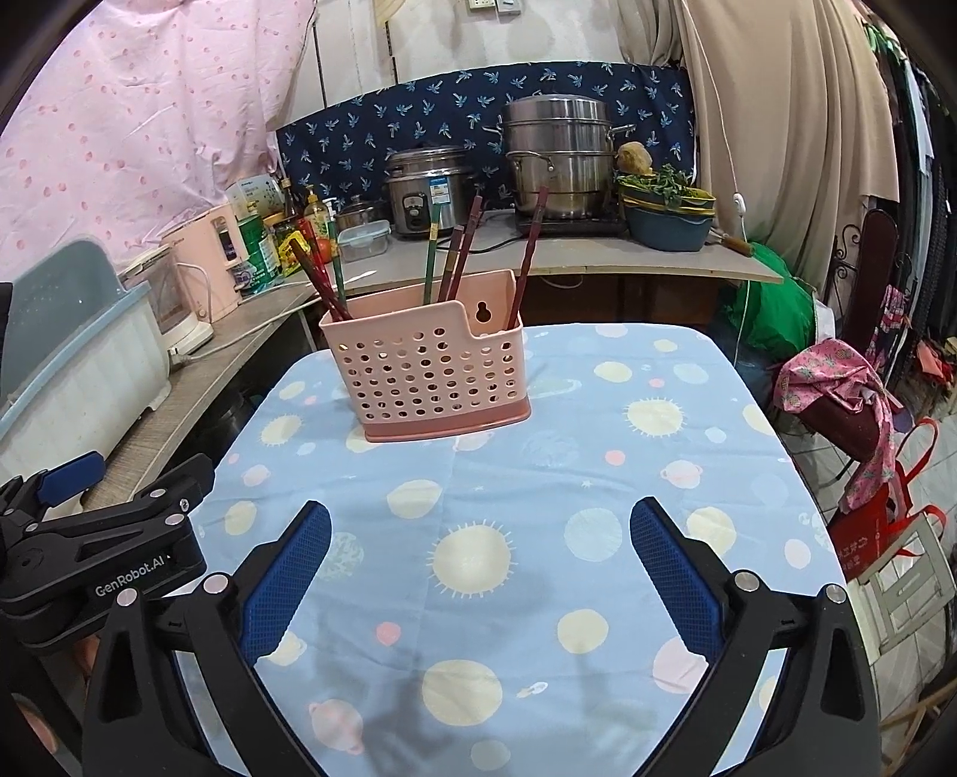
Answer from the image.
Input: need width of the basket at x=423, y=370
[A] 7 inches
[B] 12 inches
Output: A
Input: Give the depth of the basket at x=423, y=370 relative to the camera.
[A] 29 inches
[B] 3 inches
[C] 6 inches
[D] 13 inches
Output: D
